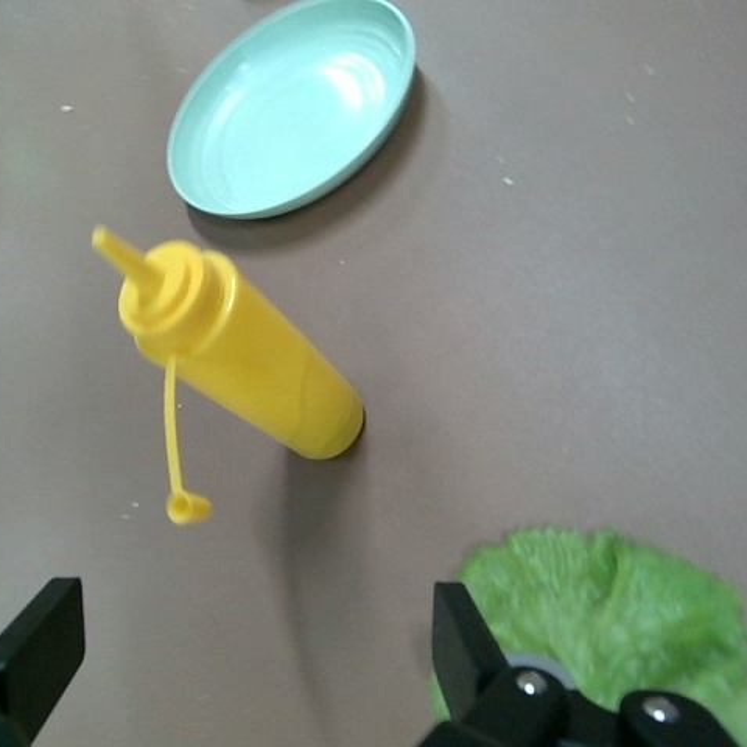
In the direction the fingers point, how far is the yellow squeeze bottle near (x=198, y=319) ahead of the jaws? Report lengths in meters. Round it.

0.06 m

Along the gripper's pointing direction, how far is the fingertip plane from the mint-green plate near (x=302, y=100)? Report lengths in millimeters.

316 mm

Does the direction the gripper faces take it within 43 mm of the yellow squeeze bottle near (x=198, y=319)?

no

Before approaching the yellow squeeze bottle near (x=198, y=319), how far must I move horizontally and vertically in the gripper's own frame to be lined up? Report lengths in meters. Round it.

left by 0.03 m and up by 0.07 m

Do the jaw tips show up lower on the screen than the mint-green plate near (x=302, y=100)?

yes

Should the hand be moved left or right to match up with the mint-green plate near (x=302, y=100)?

right

